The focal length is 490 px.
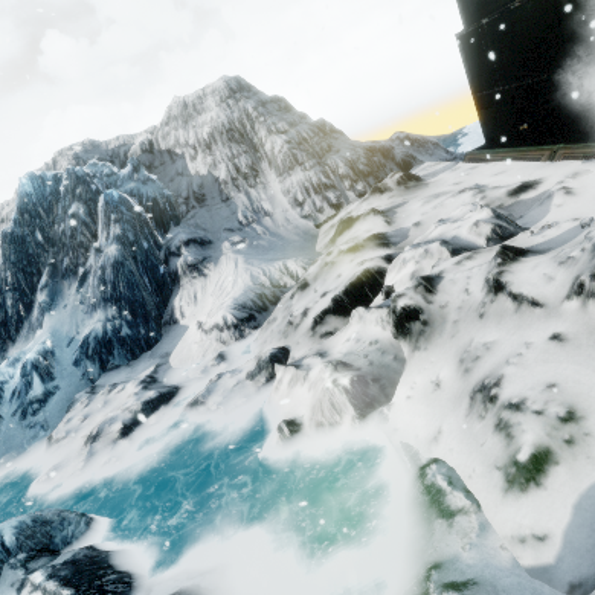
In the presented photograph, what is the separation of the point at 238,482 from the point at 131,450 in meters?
2.56

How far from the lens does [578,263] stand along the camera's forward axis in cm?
472

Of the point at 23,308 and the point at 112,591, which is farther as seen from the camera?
the point at 23,308

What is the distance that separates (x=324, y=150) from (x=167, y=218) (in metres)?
5.11

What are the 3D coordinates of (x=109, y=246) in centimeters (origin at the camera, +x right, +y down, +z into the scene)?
(-501, -136, 1386)

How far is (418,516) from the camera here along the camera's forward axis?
4.23m

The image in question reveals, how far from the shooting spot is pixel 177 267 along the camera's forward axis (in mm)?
13347

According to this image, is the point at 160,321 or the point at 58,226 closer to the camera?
the point at 160,321

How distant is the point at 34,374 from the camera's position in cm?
1134

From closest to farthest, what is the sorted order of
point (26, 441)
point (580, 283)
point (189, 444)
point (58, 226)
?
point (580, 283), point (189, 444), point (26, 441), point (58, 226)

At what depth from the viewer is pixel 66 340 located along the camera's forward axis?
1261 cm

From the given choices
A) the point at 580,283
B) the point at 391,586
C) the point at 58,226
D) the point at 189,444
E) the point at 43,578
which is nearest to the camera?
the point at 391,586

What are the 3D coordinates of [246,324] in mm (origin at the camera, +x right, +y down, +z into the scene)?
(-1034, 576, 10484)

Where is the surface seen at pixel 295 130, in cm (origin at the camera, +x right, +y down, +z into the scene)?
(0, -517, 1545)

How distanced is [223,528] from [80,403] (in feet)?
19.6

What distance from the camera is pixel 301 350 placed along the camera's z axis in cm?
810

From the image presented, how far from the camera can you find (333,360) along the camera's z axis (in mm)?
6625

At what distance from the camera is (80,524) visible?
642 centimetres

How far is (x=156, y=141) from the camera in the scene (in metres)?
18.2

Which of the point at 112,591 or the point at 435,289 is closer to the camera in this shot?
the point at 112,591

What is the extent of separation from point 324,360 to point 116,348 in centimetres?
702

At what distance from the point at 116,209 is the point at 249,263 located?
4.47 meters

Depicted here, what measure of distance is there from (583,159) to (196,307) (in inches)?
356
